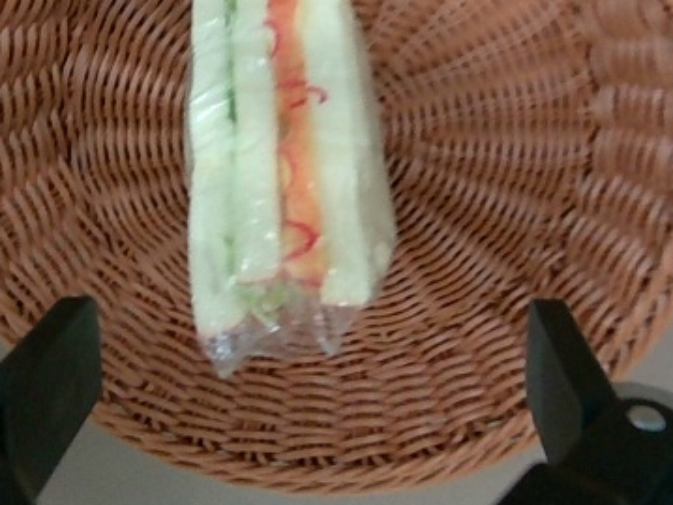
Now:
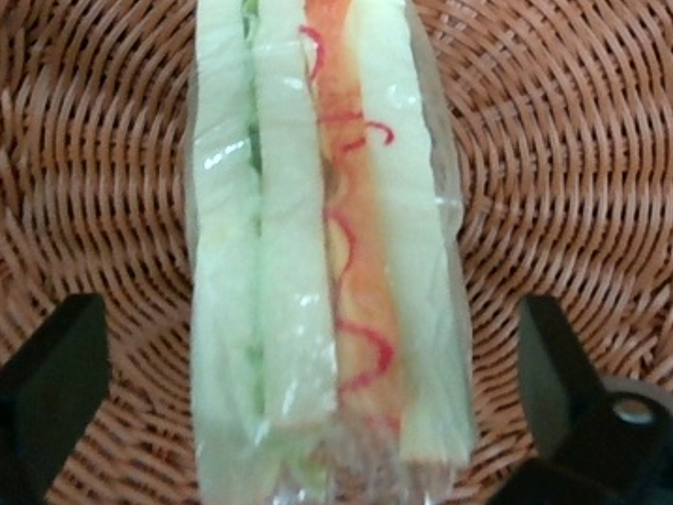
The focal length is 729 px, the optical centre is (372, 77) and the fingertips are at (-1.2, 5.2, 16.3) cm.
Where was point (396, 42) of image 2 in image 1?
[332, 31]
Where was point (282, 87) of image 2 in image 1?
[250, 63]
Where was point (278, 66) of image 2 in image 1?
[248, 49]
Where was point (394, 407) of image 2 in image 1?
[316, 270]
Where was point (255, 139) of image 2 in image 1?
[232, 100]
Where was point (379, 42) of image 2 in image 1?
[320, 31]
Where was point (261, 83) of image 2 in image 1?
[236, 61]
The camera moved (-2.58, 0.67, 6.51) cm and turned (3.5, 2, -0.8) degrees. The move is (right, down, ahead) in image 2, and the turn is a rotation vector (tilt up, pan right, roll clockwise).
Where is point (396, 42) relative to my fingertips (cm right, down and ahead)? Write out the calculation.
In image 1: (332, 31)
Lens distortion: small
Corrected for the turn = (332, 31) rotated by (-3.5, -2, 0.8) degrees = (307, 75)
Parallax in x = 307 - 396 = -89 px
Pixels from centre = 307 - 372 = -65 px
Depth = (focal length * move right - pixels from centre * move ahead) / parallax = (729 * (-2.58) - (-65) * 6.51) / (-89) = (-1880.82 - (-423.15)) / (-89) = -1457.67 / (-89) = 16.4 cm
Right of the camera = (x - centre x) * depth / focal length = (396 - 372) * 16.4 / 729 = 0.5 cm
Down from the camera = (y - centre y) * depth / focal length = (42 - 77) * 16.4 / 729 = -0.8 cm
From the fingertips = (right, down, depth) - fingertips = (0.5, -0.8, 16.4) - (-1.2, 5.2, 16.3) = (1.7, -6.0, 0.1) cm
Would the fingertips close on that exact spot? no
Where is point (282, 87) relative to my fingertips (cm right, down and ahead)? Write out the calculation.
In image 1: (250, 63)
Lens distortion: small
Corrected for the turn = (250, 63) rotated by (-3.5, -2, 0.8) degrees = (223, 106)
Parallax in x = 223 - 282 = -59 px
Pixels from centre = 223 - 372 = -149 px
Depth = (focal length * move right - pixels from centre * move ahead) / parallax = (729 * (-2.58) - (-149) * 6.51) / (-59) = (-1880.82 - (-969.99)) / (-59) = -910.83 / (-59) = 15.4 cm
Right of the camera = (x - centre x) * depth / focal length = (282 - 372) * 15.4 / 729 = -1.9 cm
Down from the camera = (y - centre y) * depth / focal length = (87 - 77) * 15.4 / 729 = 0.2 cm
From the fingertips = (right, down, depth) - fingertips = (-1.9, 0.2, 15.4) - (-1.2, 5.2, 16.3) = (-0.7, -5.0, -0.9) cm
Would the fingertips close on that exact spot? no
